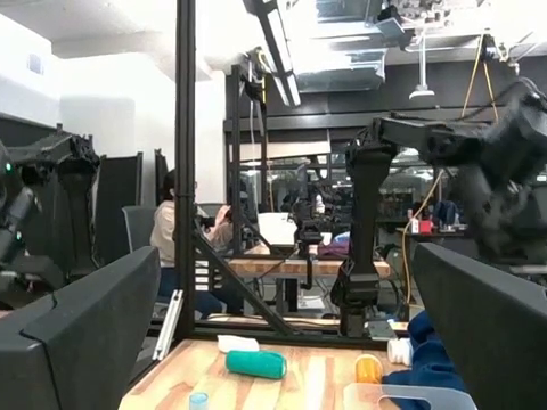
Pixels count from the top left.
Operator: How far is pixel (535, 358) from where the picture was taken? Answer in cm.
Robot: roughly 7 cm
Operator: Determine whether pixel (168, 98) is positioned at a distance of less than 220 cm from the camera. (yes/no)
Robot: no
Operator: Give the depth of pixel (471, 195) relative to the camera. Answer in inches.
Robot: roughly 16 in
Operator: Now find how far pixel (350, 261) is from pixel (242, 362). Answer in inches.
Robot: roughly 11 in
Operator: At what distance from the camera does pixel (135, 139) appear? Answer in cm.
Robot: roughly 351 cm
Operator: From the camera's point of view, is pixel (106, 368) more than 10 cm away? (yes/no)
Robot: no
